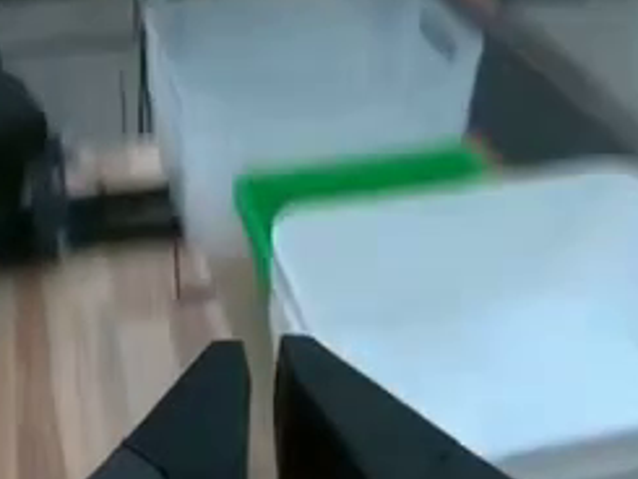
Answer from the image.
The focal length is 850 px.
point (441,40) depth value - 57.6 cm
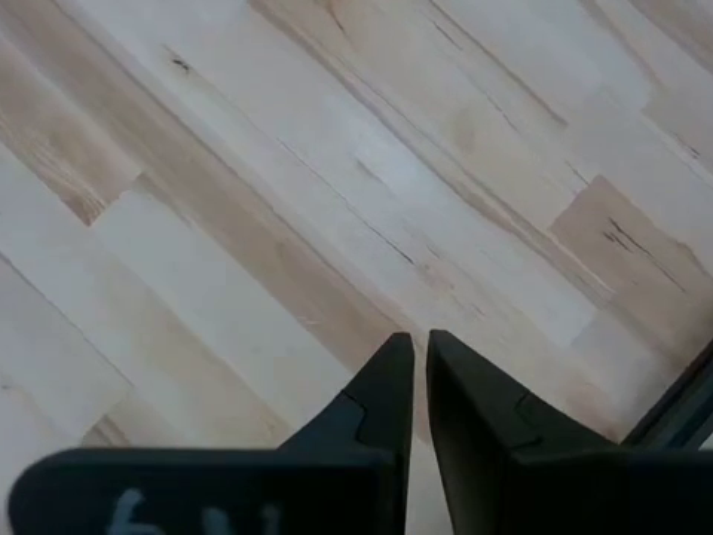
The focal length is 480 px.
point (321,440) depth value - 6.0 cm
